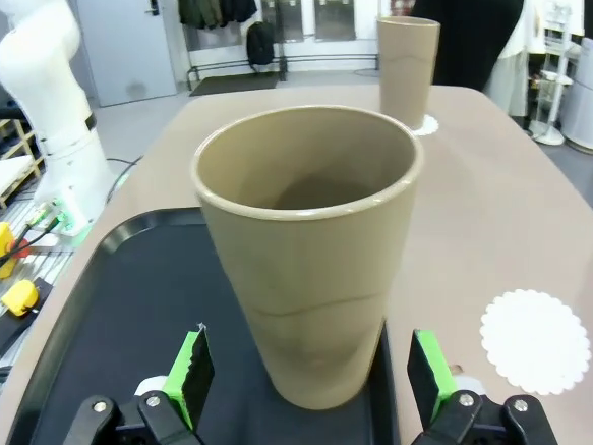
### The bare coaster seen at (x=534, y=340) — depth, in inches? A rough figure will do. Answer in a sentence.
The camera sees the bare coaster seen at (x=534, y=340) at a depth of 9in.

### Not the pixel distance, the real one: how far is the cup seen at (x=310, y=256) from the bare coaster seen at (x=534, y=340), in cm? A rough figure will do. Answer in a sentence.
The segment joining the cup seen at (x=310, y=256) and the bare coaster seen at (x=534, y=340) has a length of 22cm.

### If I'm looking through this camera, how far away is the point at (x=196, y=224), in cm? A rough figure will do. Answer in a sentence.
In camera coordinates, the point at (x=196, y=224) has a depth of 36cm.

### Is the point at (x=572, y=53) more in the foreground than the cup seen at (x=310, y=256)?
No

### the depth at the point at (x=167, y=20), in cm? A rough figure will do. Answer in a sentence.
The distance from the camera to the point at (x=167, y=20) is 316cm.

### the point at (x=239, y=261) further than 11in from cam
No

